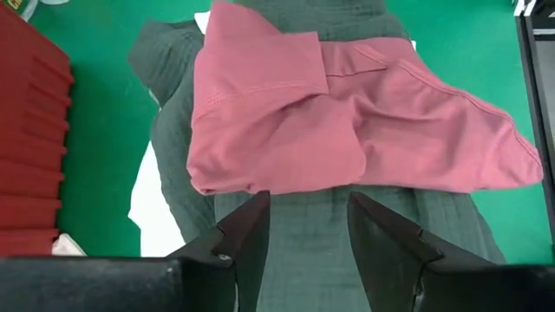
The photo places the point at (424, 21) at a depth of 35.2 centimeters.
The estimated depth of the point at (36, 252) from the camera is 28.8 centimeters.
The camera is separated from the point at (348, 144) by 15.4 centimeters.
